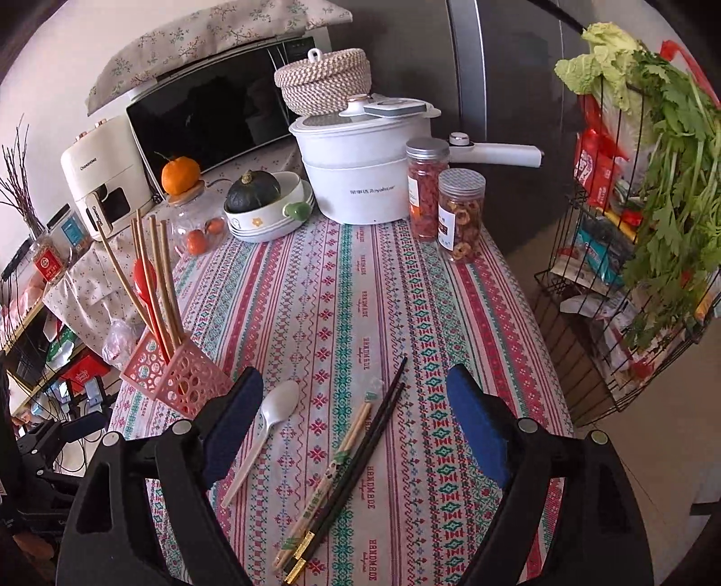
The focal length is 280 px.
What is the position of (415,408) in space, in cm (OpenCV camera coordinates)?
(5.7, 10.5, 24.5)

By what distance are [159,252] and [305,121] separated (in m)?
0.351

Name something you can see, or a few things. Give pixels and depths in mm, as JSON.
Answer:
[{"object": "black chopsticks", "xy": [374, 432], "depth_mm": 234}, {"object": "white cooking pot", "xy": [361, 180], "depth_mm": 372}, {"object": "dark squash", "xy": [251, 192], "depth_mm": 420}, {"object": "white spoon", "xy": [275, 409], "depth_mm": 252}]

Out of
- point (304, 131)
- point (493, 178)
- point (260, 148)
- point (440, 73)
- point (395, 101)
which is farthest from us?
point (260, 148)

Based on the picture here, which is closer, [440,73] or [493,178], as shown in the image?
[440,73]

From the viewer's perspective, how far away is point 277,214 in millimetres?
426

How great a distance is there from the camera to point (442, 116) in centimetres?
50.1

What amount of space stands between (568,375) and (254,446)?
519mm

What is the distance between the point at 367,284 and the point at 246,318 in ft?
0.567

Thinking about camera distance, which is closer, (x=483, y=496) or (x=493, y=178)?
(x=483, y=496)

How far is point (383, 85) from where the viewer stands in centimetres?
58.6

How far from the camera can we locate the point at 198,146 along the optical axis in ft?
1.558

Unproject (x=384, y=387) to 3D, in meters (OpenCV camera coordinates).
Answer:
(0.029, 0.090, 0.267)

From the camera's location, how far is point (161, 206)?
1.786 feet

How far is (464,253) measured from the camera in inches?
13.79

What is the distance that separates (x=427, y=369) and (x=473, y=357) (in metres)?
0.051

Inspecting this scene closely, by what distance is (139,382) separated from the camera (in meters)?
0.216

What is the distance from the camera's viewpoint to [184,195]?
42.0 centimetres
